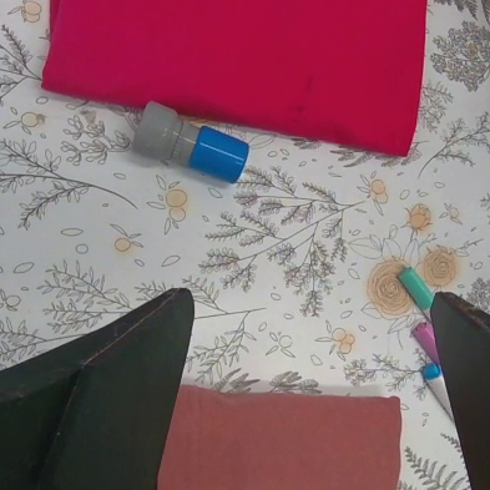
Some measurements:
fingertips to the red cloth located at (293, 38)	0.233 metres
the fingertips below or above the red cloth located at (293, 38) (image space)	below
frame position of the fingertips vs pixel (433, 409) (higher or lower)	higher
